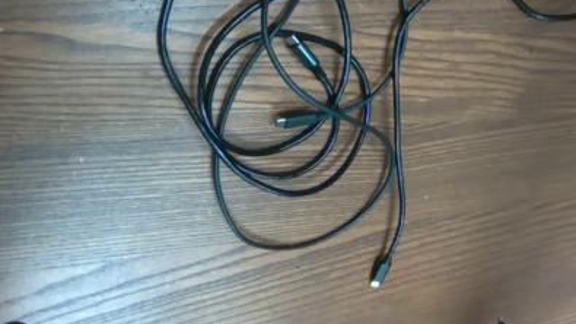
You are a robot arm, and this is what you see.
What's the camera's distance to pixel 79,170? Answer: 30 centimeters.
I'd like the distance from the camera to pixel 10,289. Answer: 31 centimeters.
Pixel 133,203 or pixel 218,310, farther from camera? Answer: Pixel 218,310.
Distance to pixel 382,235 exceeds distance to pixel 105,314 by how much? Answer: 7 centimeters.
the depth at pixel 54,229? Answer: 31 centimeters.
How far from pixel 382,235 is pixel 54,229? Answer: 27 centimeters.
